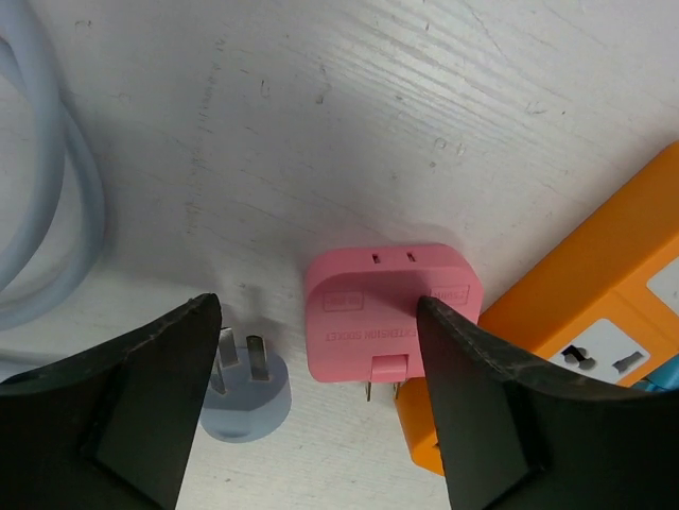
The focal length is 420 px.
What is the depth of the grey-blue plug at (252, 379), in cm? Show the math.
Real size ≈ 3.8 cm
Edges: (237, 442), (263, 340)
Apparent size = √((263 - 237)² + (442 - 340)²) = 105 px
Distance = focal length × real size / apparent size = 420 × 3.8 / 105 = 15.2 cm
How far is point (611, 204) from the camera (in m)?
0.15
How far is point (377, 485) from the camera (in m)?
0.23
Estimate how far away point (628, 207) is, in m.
0.14
